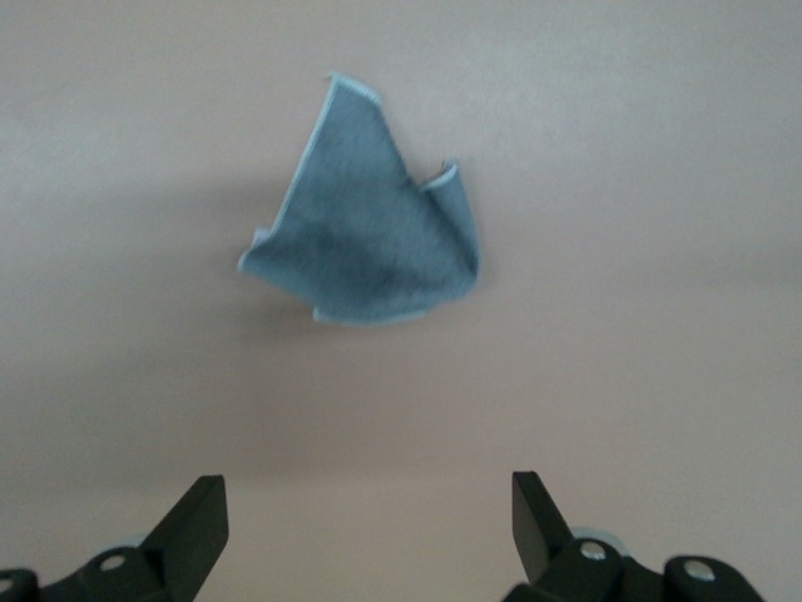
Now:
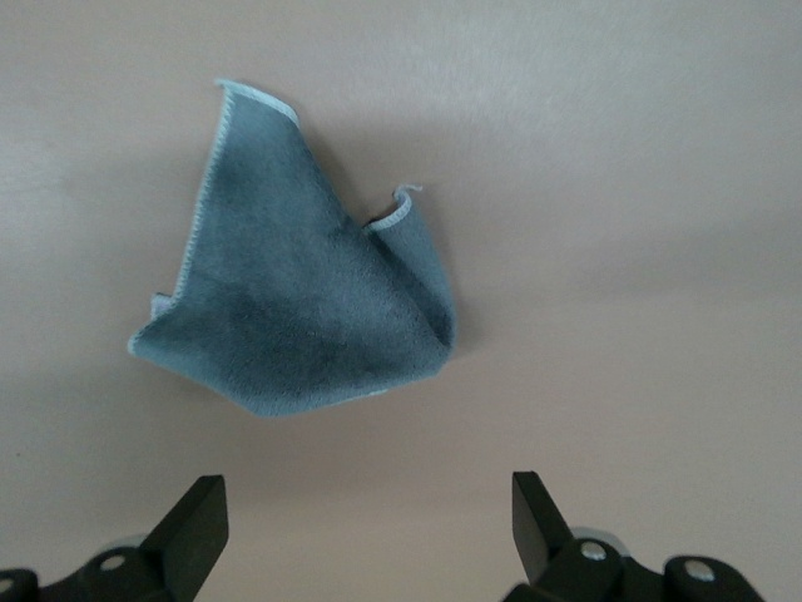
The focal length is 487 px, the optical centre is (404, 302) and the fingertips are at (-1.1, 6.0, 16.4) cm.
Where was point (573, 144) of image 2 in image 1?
[572, 137]
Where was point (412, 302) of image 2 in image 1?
[452, 240]
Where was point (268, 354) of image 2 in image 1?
[343, 273]
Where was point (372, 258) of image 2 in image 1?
[426, 207]
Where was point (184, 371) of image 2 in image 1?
[280, 282]
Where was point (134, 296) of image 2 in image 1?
[241, 231]
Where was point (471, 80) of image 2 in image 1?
[503, 87]
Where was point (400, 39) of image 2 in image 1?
[456, 55]
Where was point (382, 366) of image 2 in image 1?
[428, 285]
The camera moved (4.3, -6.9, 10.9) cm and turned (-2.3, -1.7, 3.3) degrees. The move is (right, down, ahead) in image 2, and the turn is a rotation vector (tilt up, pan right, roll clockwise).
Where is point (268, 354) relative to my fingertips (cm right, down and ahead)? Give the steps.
Same point in image 1: (343, 273)
Lens distortion: small
Corrected for the turn = (343, 273) rotated by (2.3, 1.7, -3.3) degrees = (355, 257)
Shift in y = 257 - 354 = -97 px
Pixels from centre = 257 - 302 = -45 px
Depth = (focal length * move down - pixels from centre * move ahead) / shift = (487 * (-6.9) - (-45) * 10.9) / (-97) = (-3360.3 - (-490.5)) / (-97) = -2869.8 / (-97) = 29.6 cm
Right of the camera = (x - centre x) * depth / focal length = (268 - 404) * 29.6 / 487 = -8.3 cm
Down from the camera = (y - centre y) * depth / focal length = (354 - 302) * 29.6 / 487 = 3.2 cm
From the fingertips = (right, down, depth) - fingertips = (-8.3, 3.2, 29.6) - (-1.1, 6.0, 16.4) = (-7.2, -2.8, 13.2) cm
Between the fingers? no
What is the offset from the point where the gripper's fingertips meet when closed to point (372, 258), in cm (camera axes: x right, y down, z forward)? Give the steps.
Same point in image 1: (426, 207)
Lens distortion: small
Corrected for the turn = (426, 207) rotated by (2.3, 1.7, -3.3) degrees = (435, 185)
Shift in y = 185 - 258 = -73 px
Pixels from centre = 185 - 302 = -117 px
Depth = (focal length * move down - pixels from centre * move ahead) / shift = (487 * (-6.9) - (-117) * 10.9) / (-73) = (-3360.3 - (-1275.3)) / (-73) = -2085 / (-73) = 28.6 cm
Right of the camera = (x - centre x) * depth / focal length = (372 - 404) * 28.6 / 487 = -1.9 cm
Down from the camera = (y - centre y) * depth / focal length = (258 - 302) * 28.6 / 487 = -2.6 cm
From the fingertips = (right, down, depth) - fingertips = (-1.9, -2.6, 28.6) - (-1.1, 6.0, 16.4) = (-0.8, -8.6, 12.2) cm
Between the fingers? no
